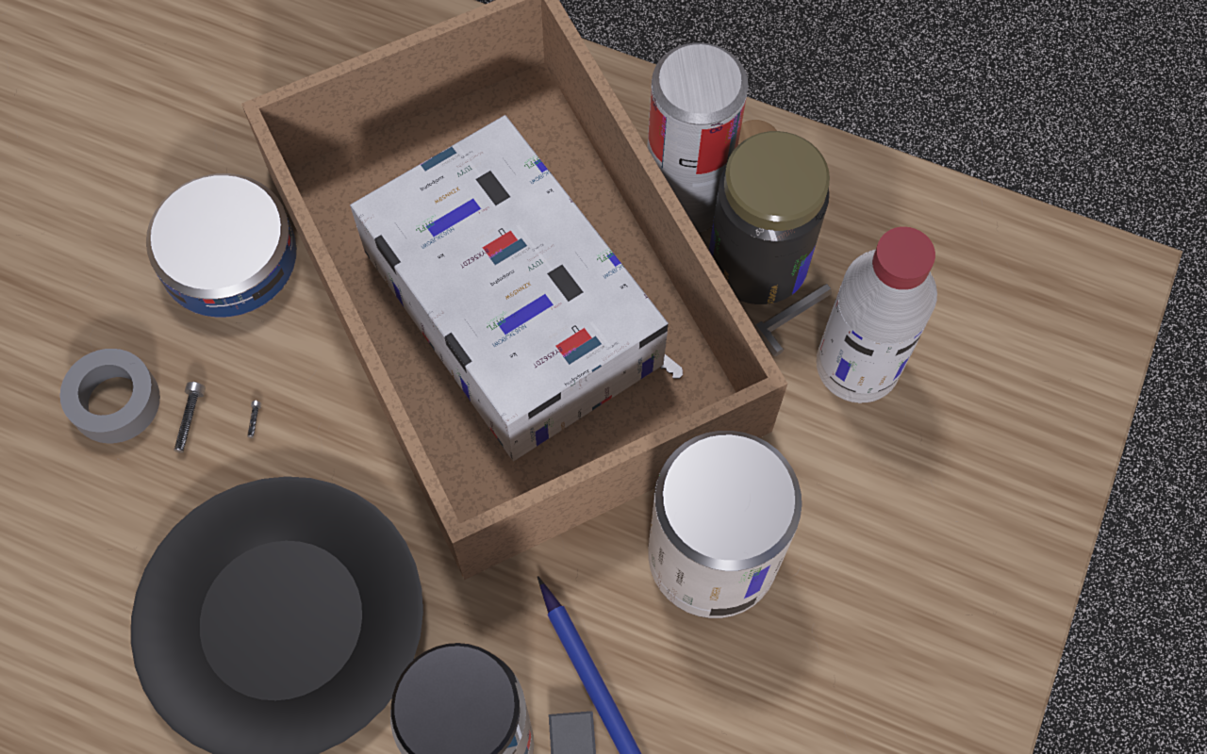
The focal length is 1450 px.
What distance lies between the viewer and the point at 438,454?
2.779 feet

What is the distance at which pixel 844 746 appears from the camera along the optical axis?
0.787 m

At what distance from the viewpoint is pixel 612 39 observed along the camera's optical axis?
1821mm

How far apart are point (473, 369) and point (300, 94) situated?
20.6 centimetres

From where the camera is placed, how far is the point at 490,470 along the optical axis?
2.767ft

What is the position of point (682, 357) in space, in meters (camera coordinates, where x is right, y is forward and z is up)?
(0.047, 0.872, 0.012)

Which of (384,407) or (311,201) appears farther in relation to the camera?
(311,201)

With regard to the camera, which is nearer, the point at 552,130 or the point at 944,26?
the point at 552,130

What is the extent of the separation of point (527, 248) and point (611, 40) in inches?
41.45

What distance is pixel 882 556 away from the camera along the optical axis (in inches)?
32.61

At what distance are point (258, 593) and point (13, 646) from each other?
0.137 meters

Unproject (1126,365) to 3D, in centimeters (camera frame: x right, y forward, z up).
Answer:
(31.6, 87.5, 0.7)

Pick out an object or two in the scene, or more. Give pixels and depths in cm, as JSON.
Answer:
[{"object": "bolt", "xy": [254, 417], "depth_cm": 85.3}]

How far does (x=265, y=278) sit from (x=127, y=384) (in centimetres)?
10.5

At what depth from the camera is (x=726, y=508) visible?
2.375 feet

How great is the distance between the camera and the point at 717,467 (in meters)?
0.732

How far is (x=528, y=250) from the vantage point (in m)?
0.827

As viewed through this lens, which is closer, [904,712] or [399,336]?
[904,712]
